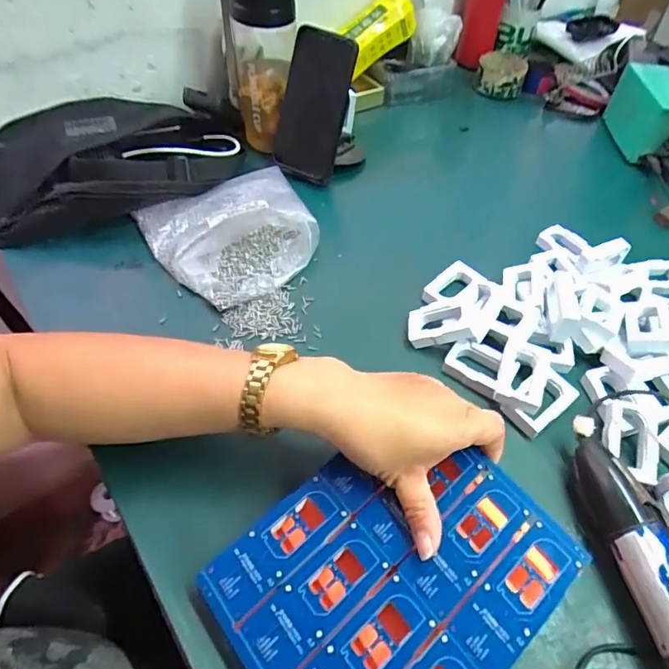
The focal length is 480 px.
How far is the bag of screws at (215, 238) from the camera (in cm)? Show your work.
Edges: (160, 265), (313, 215)
Real size: about 16.7 cm
Size in the image = sqrt((313 - 160)^2 + (265 - 215)^2) = 161 px
Distance = focal length * real size / size in the image = 480 * 16.7 / 161 = 49.8 cm
